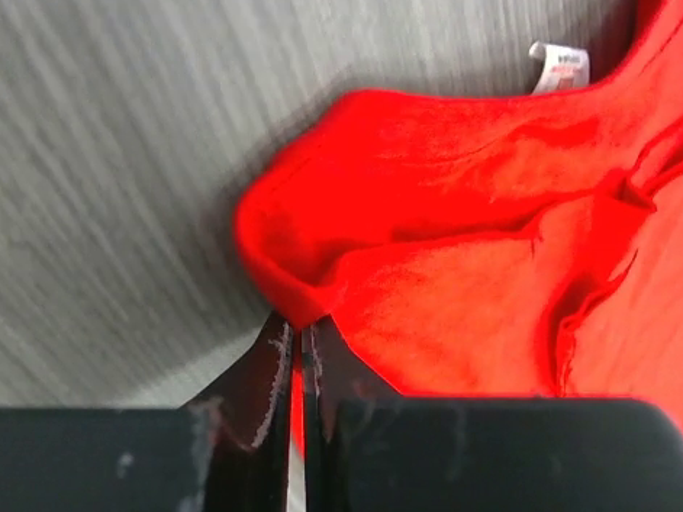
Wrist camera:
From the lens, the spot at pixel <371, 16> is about 0.14 meters away.
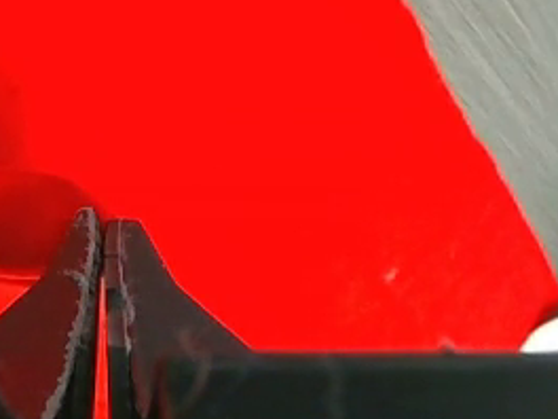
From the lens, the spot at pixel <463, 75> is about 0.51 meters away.
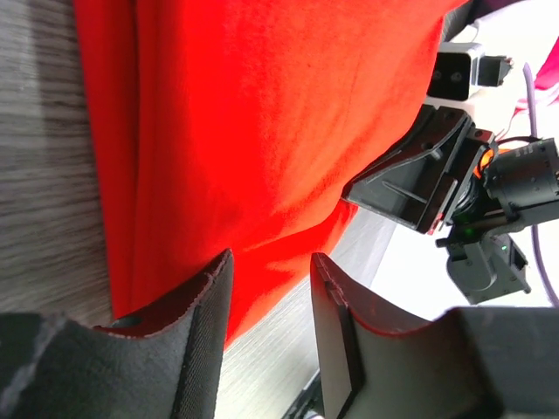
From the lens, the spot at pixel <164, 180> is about 0.10 meters away.
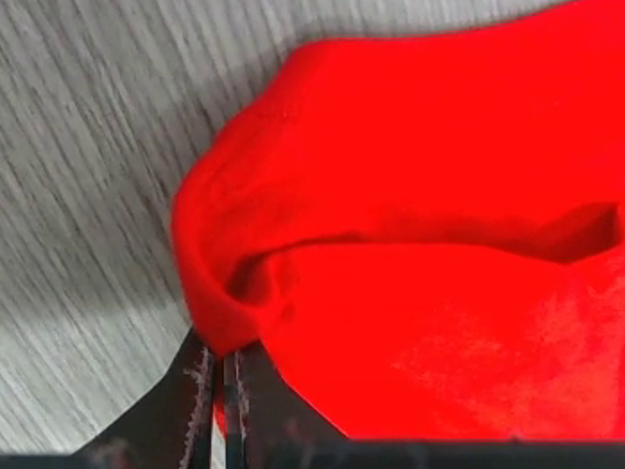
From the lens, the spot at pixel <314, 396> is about 0.17 meters away.
